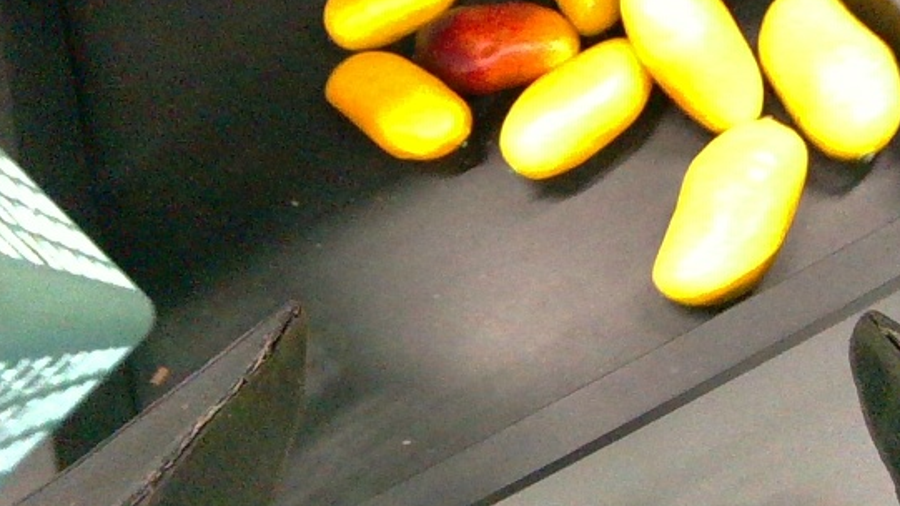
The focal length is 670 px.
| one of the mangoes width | 2.4 inches |
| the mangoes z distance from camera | 15.7 inches |
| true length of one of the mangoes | 4.0 inches |
